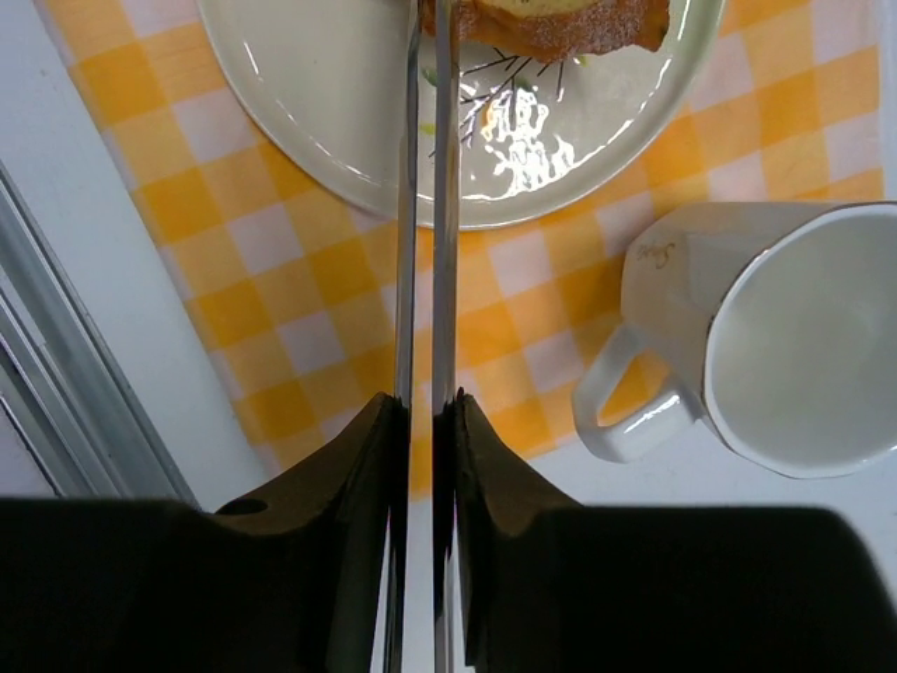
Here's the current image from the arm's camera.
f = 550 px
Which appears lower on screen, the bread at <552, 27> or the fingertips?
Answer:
the fingertips
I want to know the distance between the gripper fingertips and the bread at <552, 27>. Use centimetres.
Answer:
12.6
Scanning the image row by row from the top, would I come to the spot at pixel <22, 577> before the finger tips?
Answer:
no
